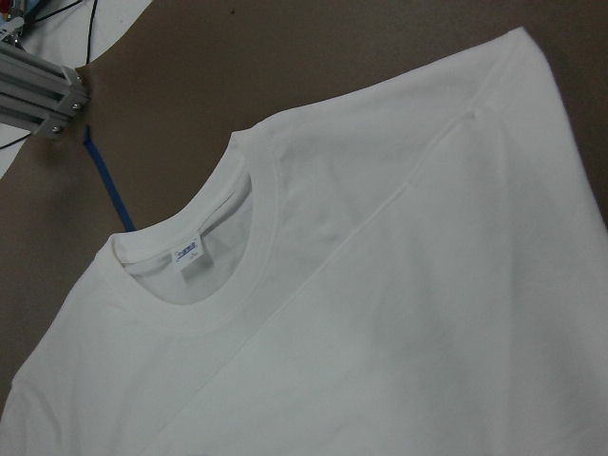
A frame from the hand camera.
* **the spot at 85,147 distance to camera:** 43 cm.
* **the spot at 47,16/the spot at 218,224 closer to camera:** The spot at 218,224.
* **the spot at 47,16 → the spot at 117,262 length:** 48 cm.
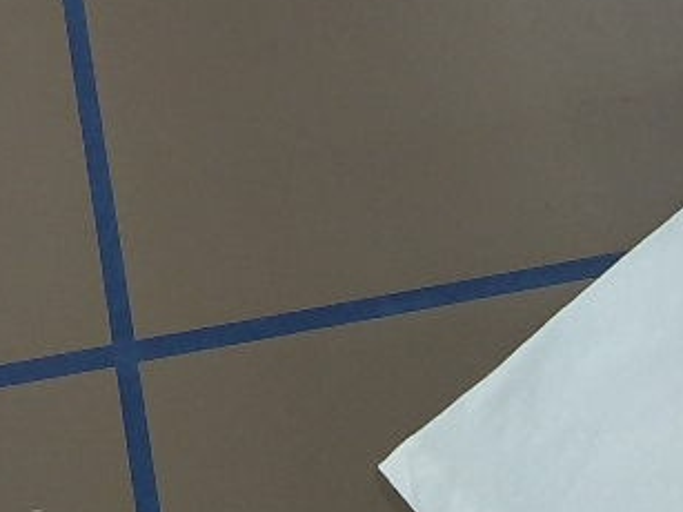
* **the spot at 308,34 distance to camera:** 51 cm.
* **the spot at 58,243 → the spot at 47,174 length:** 3 cm.
